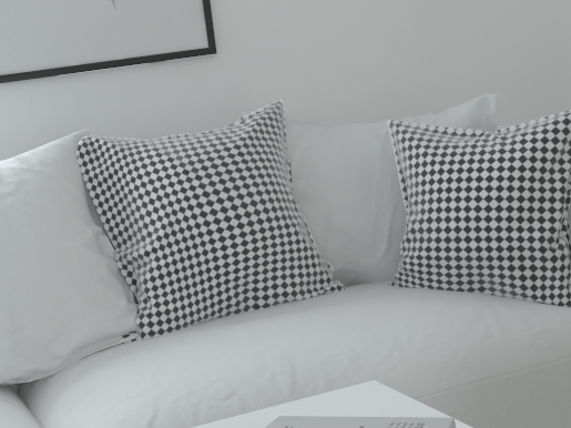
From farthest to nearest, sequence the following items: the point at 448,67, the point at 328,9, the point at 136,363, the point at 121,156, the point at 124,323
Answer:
the point at 448,67, the point at 328,9, the point at 121,156, the point at 124,323, the point at 136,363

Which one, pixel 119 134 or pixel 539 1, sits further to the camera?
pixel 539 1

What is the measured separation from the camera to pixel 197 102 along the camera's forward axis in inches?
107

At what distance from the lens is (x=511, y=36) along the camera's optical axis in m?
3.15

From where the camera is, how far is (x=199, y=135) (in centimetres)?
230

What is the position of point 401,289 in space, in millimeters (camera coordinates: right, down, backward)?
(258, 170, -2235)

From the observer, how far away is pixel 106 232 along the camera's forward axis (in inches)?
86.5

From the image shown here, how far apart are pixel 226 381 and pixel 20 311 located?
48 cm

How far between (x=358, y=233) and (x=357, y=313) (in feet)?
1.11

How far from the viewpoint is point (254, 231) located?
2.16m

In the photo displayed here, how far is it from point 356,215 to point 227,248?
1.23ft

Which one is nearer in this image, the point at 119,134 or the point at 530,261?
the point at 530,261

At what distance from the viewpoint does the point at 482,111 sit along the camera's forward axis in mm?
2391

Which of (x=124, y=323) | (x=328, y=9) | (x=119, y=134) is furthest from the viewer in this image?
(x=328, y=9)

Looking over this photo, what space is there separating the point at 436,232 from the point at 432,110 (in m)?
0.95

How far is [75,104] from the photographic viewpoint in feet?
8.45

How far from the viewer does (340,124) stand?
8.11 ft

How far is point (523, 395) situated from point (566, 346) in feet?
0.45

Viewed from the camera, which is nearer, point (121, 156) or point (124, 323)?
point (124, 323)

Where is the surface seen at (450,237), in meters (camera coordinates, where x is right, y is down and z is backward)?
(0.35, 0.05, -2.16)

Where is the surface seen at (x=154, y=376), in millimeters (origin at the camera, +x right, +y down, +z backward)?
(-245, 305, -1822)

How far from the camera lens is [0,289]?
196 cm

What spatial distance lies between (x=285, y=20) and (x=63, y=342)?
124 centimetres
